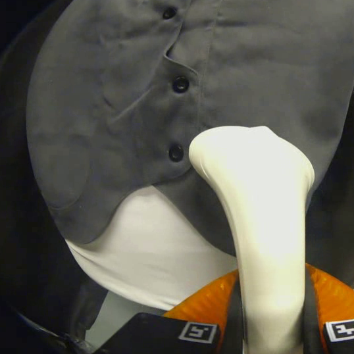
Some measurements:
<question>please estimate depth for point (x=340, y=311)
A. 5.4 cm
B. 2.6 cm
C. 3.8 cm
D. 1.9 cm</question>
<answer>A. 5.4 cm</answer>
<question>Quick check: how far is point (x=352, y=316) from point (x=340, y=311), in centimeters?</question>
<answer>0.7 cm.</answer>
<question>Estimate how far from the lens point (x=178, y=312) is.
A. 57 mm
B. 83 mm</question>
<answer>B. 83 mm</answer>
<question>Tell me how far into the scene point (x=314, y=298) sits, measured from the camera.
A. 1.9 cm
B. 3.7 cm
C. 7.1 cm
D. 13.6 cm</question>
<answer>C. 7.1 cm</answer>
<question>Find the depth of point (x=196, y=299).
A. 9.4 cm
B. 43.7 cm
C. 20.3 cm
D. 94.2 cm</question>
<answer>A. 9.4 cm</answer>
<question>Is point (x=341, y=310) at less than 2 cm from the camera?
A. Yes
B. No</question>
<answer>B. No</answer>
